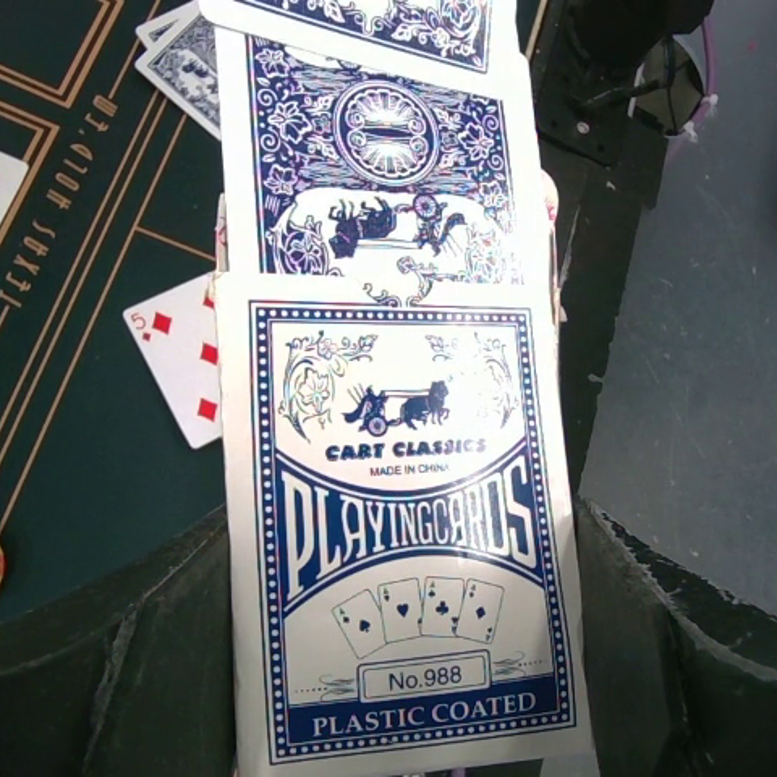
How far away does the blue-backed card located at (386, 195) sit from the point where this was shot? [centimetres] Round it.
13

